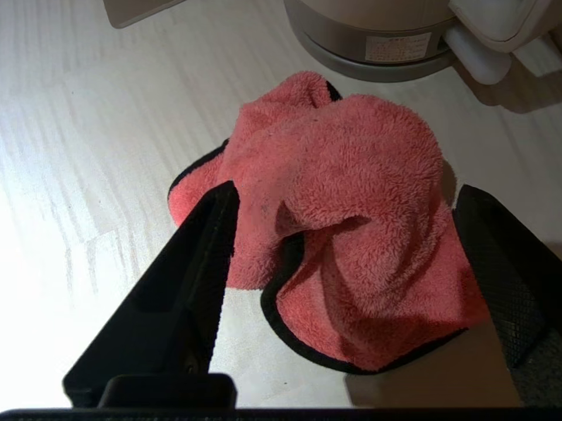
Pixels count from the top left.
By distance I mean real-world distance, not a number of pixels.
The straight-line distance between the spot at pixel (88,197) and the spot at pixel (227,31) is 0.158 m.
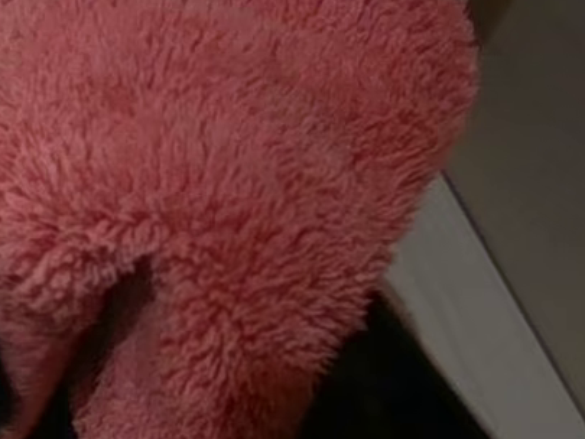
The straight-line distance between the spot at pixel (526,295) and the spot at pixel (458,211) is 0.031 m.
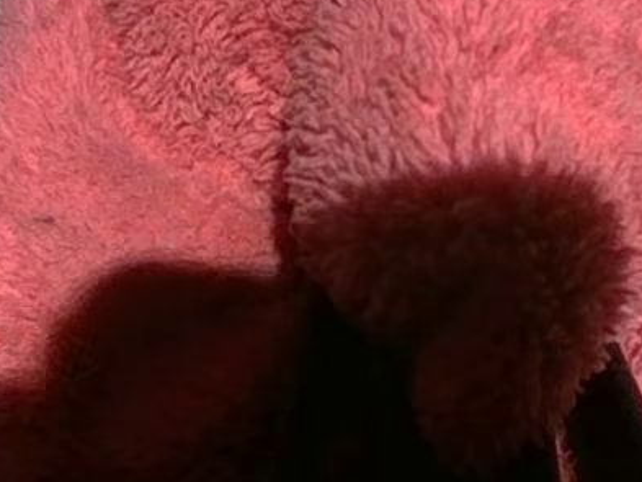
The straight-line distance between the spot at pixel (64,103) and the spot at pixel (183,381) is 0.035 m.
